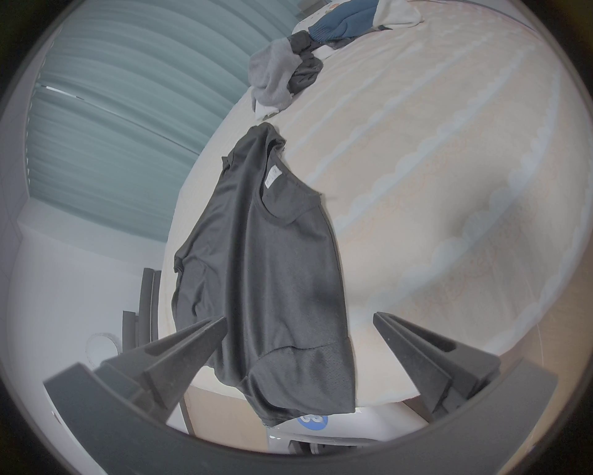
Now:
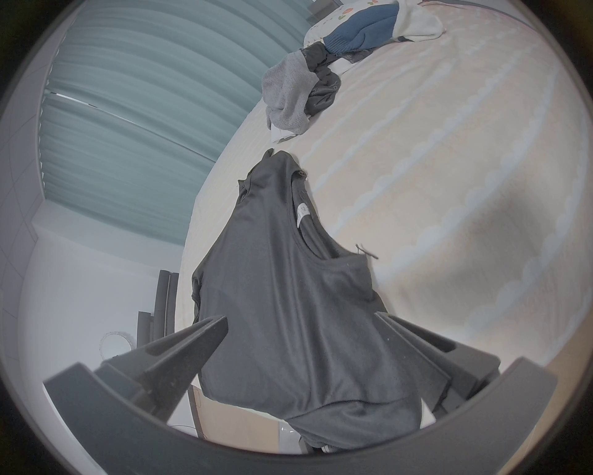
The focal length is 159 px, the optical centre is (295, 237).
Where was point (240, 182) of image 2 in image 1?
[224, 158]
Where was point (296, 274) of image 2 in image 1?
[276, 224]
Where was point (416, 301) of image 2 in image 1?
[402, 222]
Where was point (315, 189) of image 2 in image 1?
[295, 148]
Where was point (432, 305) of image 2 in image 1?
[420, 222]
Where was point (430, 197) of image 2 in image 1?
[402, 133]
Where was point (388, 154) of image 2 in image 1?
[362, 109]
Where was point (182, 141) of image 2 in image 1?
[167, 133]
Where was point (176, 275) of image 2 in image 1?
[159, 272]
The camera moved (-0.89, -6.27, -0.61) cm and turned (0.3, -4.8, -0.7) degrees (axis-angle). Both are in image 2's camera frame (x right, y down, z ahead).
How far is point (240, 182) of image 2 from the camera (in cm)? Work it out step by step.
In image 1: (224, 158)
Lens distortion: too large to triangulate
Depth ≈ 39.7 cm
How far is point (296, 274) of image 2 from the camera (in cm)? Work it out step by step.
In image 1: (276, 224)
Lens distortion: small
With the camera's turn undone = (276, 224) rotated by (-0.3, 4.8, 0.7) degrees = (290, 225)
Parallax in y = 225 - 274 = -49 px
Pixels from centre = 225 - 237 = -12 px
Depth = (focal length * move down - pixels from centre * move ahead) / parallax = (159 * (-6.27) - (-12) * (-0.61)) / (-49) = (-996.93 - 7.32) / (-49) = -1004.25 / (-49) = 20.5 cm
